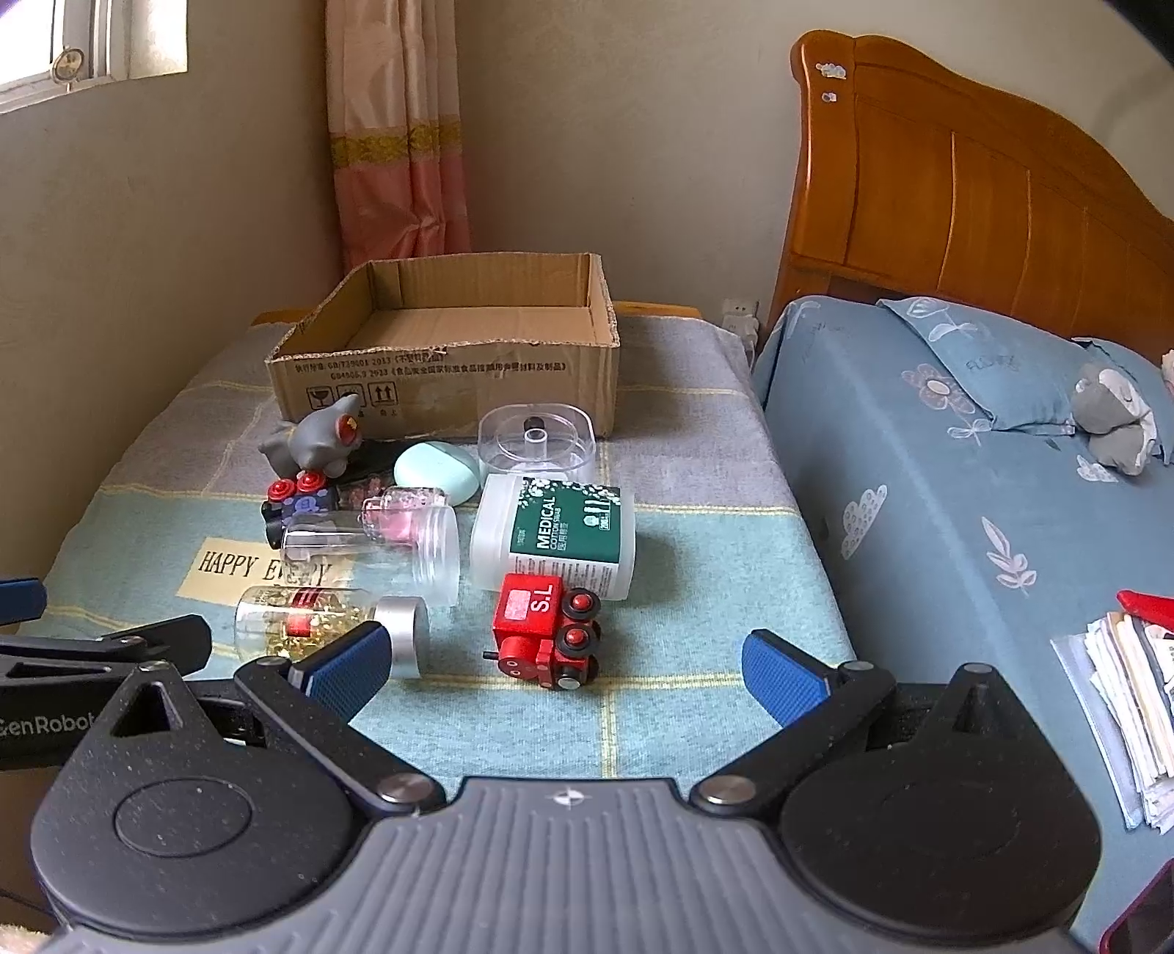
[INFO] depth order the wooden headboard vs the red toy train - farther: The wooden headboard
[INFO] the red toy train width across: 50 mm
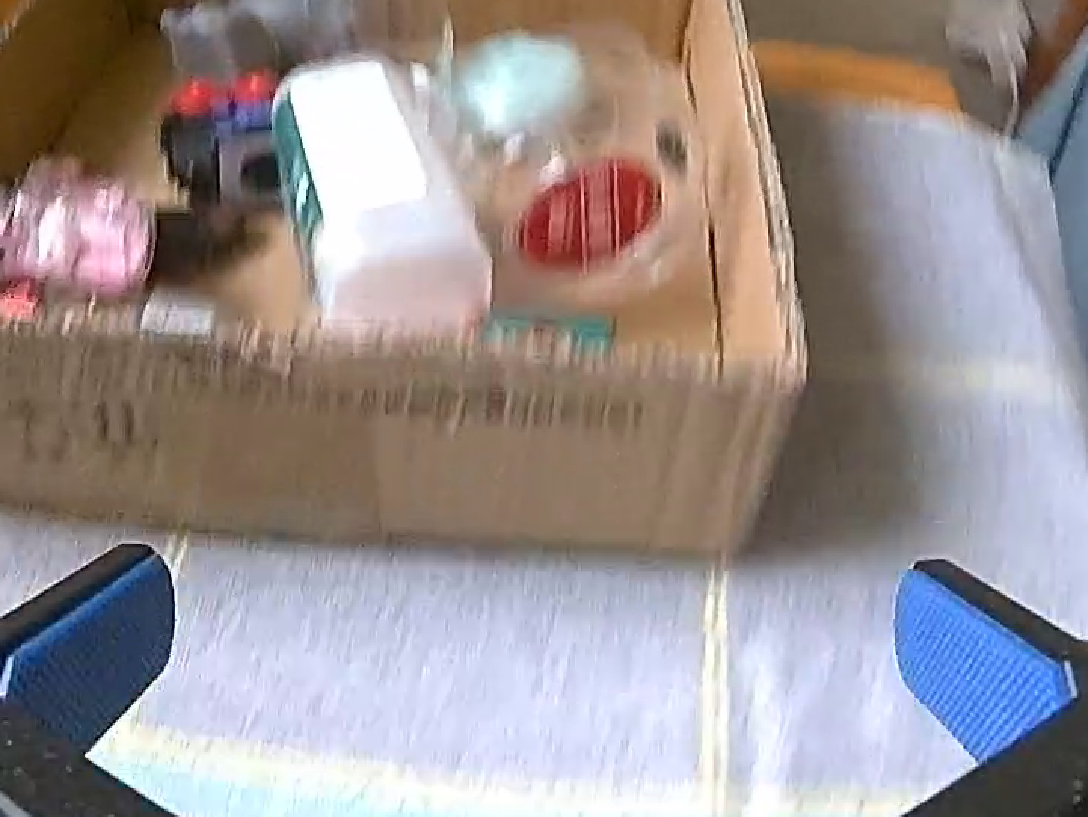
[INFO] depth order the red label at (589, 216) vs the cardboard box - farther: The red label
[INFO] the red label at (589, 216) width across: 46 mm
